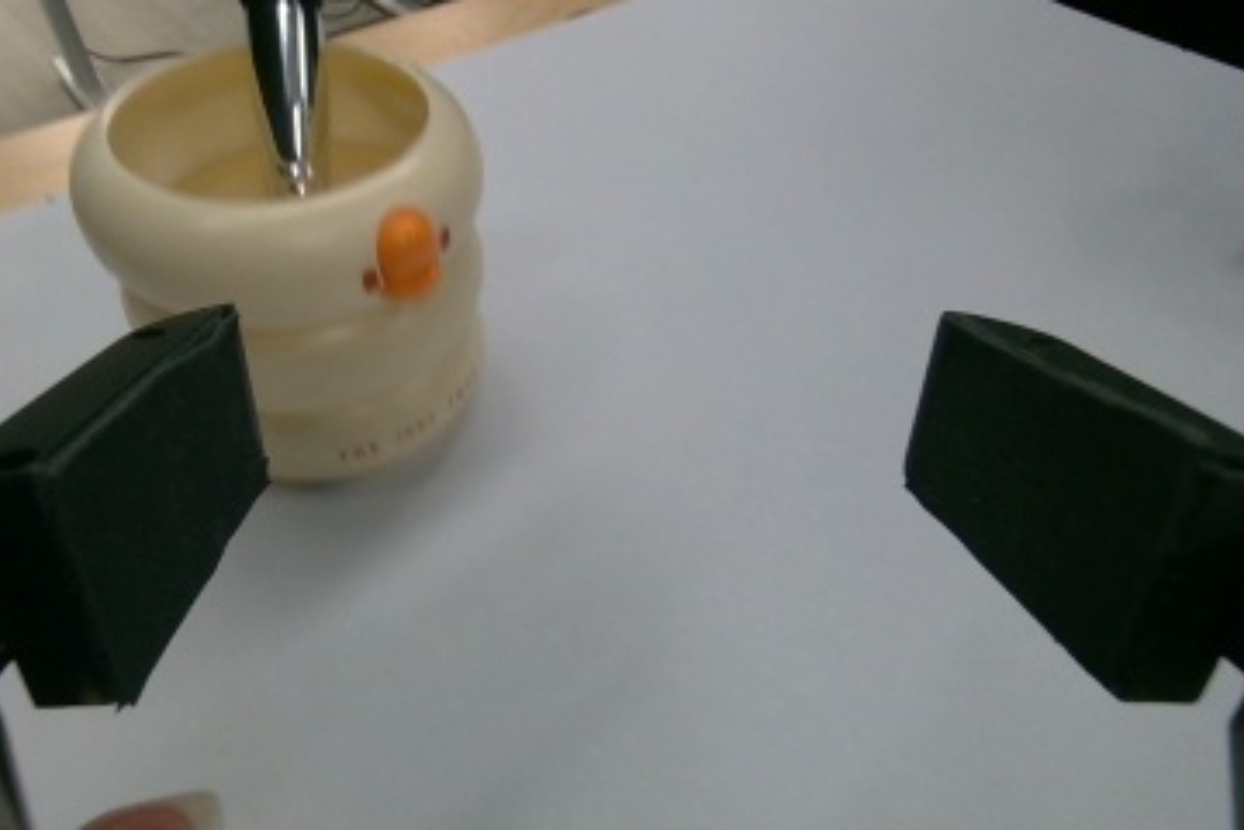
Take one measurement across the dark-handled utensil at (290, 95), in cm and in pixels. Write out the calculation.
Actual size ≈ 1.5 cm
Edge pixels: (261, 99), (320, 92)
Apparent size = √((320 - 261)² + (99 - 92)²) = 59 px
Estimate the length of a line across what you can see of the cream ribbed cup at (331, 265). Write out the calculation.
Actual size ≈ 12.9 cm
Edge pixels: (186, 58), (447, 429)
Apparent size = √((447 - 186)² + (429 - 58)²) = 454 px
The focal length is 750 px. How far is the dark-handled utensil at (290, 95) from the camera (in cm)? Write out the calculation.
Distance from the camera = focal length · actual size / apparent size = 750 · 1.5 / 59 = 19.1 cm
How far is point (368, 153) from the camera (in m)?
0.237
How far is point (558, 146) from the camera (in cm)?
36.7
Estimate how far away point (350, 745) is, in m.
0.188
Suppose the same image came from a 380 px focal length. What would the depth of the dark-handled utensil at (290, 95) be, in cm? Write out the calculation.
Distance from the camera = focal length · actual size / apparent size = 380 · 1.5 / 59 = 9.7 cm
